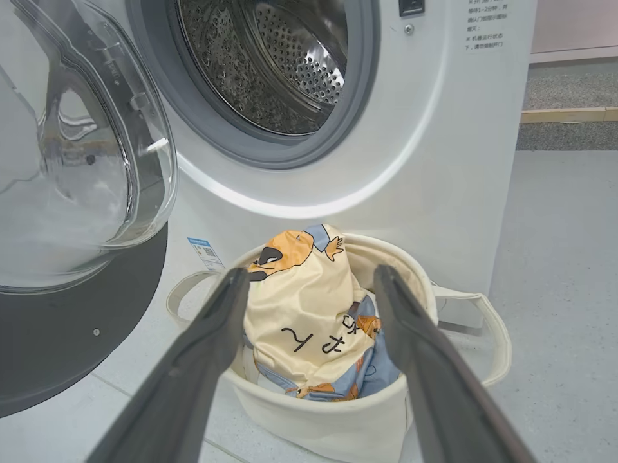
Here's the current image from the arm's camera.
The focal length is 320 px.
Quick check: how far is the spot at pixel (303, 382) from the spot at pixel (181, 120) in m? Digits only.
0.417
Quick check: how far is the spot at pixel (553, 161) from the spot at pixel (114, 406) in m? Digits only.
1.164
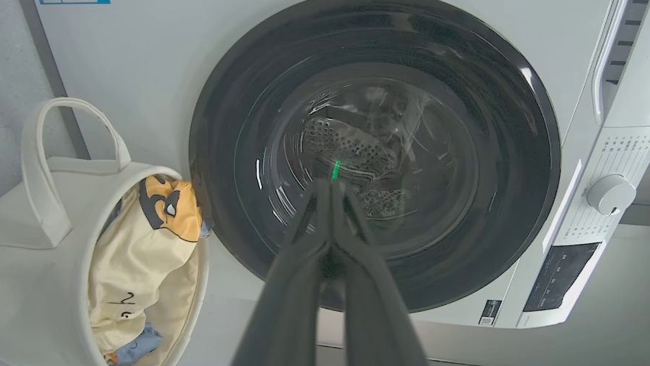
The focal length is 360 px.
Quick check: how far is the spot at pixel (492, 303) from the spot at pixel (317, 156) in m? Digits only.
0.389
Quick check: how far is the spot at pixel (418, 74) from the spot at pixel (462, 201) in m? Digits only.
0.210
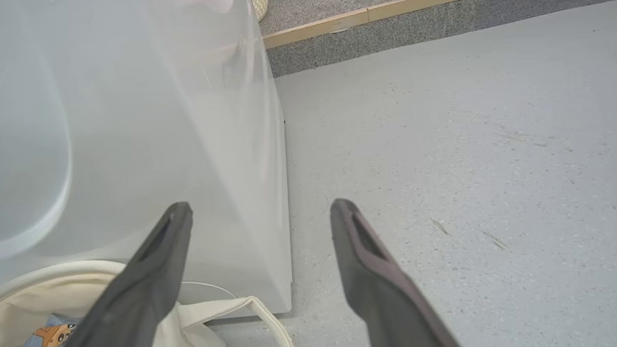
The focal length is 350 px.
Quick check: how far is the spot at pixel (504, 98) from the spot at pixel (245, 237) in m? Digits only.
0.603
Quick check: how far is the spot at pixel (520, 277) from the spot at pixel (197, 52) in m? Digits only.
0.462
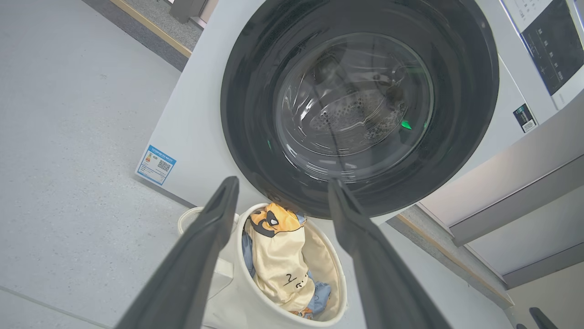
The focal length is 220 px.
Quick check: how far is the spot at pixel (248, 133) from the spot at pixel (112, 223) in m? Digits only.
0.373
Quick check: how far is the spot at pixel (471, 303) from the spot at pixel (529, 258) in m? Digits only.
1.050
